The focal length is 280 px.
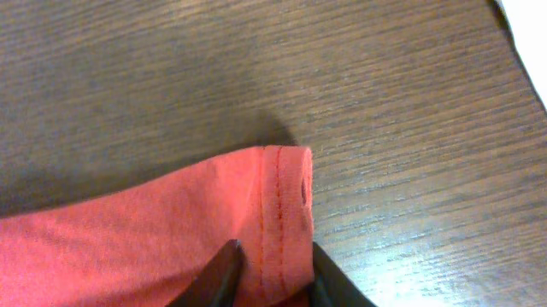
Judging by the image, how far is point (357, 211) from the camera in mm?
102

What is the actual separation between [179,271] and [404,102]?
10.3cm

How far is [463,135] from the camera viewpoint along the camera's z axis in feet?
0.334

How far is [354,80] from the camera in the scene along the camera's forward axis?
4.01 inches

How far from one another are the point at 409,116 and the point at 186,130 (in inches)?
3.25

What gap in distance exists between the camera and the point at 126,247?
9.9 cm

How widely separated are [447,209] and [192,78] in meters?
0.106

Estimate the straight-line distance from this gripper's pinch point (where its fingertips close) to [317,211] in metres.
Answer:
0.023

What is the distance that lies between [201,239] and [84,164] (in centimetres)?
5.2

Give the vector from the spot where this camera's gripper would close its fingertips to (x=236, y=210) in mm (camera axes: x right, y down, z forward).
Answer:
(-12, -15, 1)

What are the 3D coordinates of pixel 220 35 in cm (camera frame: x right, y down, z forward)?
(-1.9, -4.3, 10.2)

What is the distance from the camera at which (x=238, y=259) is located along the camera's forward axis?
0.082 metres

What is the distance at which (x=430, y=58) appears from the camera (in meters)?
0.102

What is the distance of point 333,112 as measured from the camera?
102 mm

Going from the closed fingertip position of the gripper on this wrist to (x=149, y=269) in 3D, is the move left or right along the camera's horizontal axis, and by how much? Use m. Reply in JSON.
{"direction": "left", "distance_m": 0.043}

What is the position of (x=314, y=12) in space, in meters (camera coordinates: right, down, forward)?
(0.016, -0.052, 0.102)

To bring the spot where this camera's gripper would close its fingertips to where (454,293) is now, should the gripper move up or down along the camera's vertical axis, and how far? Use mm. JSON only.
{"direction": "down", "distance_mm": 18}

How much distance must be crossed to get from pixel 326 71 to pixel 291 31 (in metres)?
0.020

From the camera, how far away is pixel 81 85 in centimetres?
10.2

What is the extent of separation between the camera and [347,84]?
0.102m

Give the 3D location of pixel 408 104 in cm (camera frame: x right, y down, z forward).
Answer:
(5.1, -1.8, 10.2)

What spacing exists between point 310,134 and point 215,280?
5.9cm
